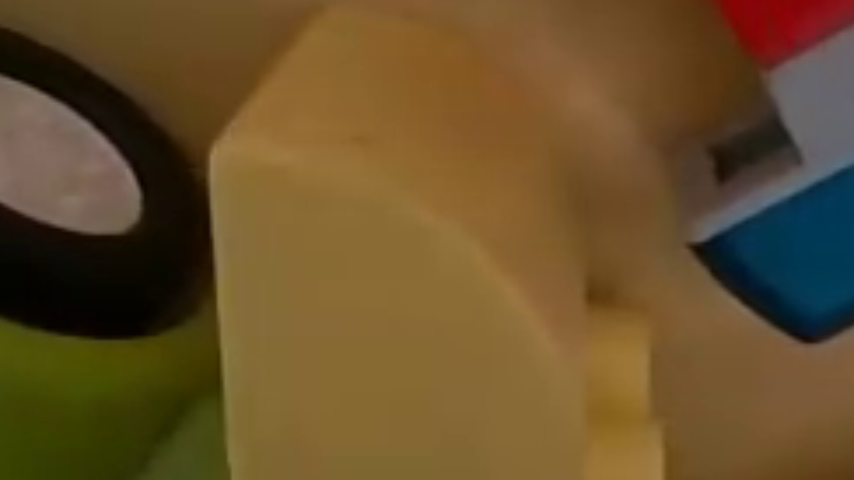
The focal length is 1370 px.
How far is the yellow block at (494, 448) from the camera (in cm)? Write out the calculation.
True size ≈ 2.4 cm
Edges: (234, 466), (660, 438)
Size in pixels = √((660 − 234)² + (466 − 438)²) = 427 px
Depth = focal length × true size / size in pixels = 1370 × 2.4 / 427 = 7.7 cm
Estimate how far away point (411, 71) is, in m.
0.087
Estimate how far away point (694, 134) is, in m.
0.101
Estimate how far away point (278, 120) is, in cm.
7.2
